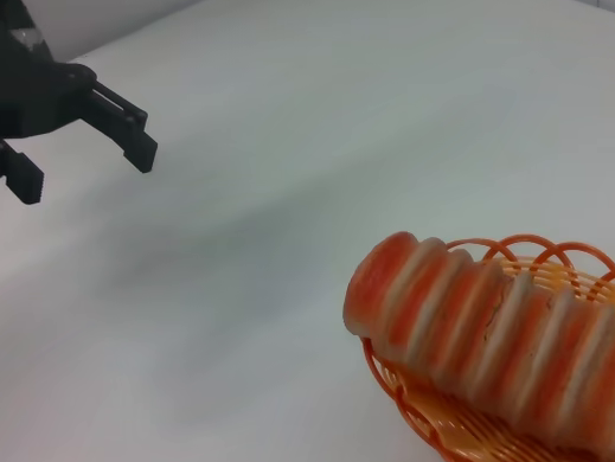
(1) Identify the one closer to the camera: the point at (339, 461) or the point at (362, 32).
Solution: point at (339, 461)
(2) Quick one: depth of the point at (340, 296)? (in inches) Leave out the unit.
Solution: 17
(3) If I'm looking through this camera, how far away is the point at (431, 255)? (in inches) Leave out the unit.
Solution: 12
(4) Camera-wise, the point at (380, 419) or the point at (34, 244), which is closer?
Solution: point at (380, 419)
(5) Is the gap between the camera and the point at (239, 405) smaller than 40 inches? (yes/no)
Solution: Yes
